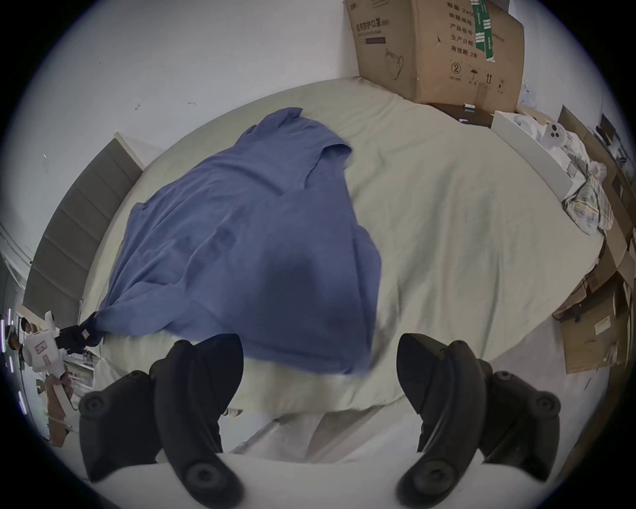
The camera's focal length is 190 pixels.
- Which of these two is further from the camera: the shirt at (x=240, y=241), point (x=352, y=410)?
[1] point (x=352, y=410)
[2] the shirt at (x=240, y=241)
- [2] the shirt at (x=240, y=241)
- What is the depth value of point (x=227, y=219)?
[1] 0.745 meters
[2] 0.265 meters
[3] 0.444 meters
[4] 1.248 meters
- [2] 0.265 meters
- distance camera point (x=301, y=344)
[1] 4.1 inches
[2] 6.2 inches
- [2] 6.2 inches
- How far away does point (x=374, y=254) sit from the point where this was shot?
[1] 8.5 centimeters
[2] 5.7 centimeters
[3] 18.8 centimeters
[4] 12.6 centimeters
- [3] 18.8 centimeters
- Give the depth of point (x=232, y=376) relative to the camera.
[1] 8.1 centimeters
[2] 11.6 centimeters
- [1] 8.1 centimeters
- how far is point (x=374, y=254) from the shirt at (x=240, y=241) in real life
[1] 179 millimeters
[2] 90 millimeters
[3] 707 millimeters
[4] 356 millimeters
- [1] 179 millimeters
